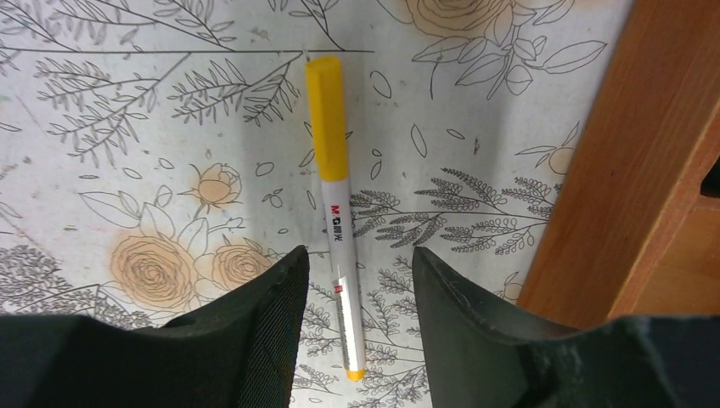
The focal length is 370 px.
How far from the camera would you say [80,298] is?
17.2 centimetres

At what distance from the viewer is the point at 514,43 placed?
0.122 metres

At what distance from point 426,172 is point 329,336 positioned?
0.092 metres

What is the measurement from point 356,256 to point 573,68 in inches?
4.20

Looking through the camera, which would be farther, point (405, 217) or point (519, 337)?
point (405, 217)

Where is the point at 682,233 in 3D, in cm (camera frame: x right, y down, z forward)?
(12.6, 1.0, 14.3)

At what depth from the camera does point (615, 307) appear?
104 millimetres

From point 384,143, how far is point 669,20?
0.090 metres

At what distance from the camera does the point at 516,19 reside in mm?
120

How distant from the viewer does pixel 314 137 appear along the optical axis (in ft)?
0.435

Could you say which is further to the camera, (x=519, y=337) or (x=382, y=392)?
(x=382, y=392)

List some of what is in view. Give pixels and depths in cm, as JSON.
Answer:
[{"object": "marker", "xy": [334, 188], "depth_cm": 14.0}]

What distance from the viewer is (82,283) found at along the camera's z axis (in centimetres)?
16.9

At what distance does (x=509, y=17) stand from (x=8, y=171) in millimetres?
201

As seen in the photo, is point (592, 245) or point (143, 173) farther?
point (143, 173)

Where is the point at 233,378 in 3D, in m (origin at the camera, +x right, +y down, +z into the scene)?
(-0.023, 0.030, 0.064)

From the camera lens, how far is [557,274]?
0.443 feet

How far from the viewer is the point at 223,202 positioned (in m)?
0.150
